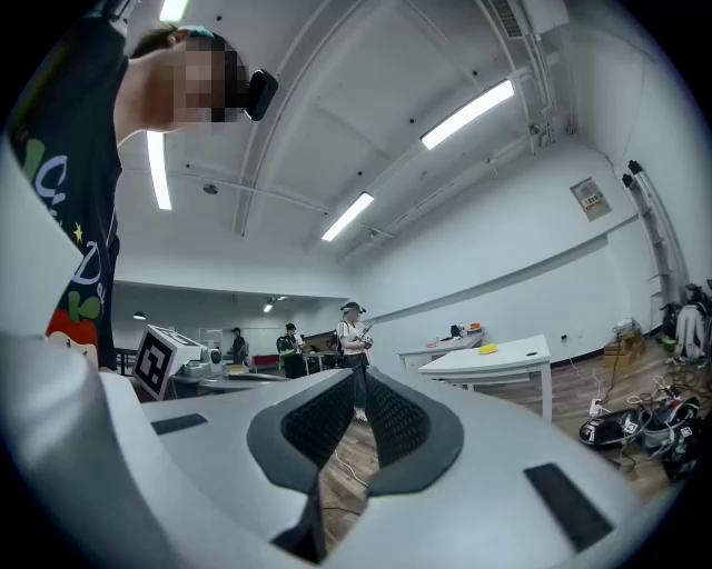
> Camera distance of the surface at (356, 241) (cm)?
About 395.1cm.
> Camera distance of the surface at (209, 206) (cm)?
About 228.3cm.
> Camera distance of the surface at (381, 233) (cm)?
About 346.7cm.
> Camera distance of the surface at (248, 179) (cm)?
About 204.9cm.
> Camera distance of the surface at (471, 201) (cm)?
About 232.5cm.
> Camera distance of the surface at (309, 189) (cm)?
About 252.3cm.
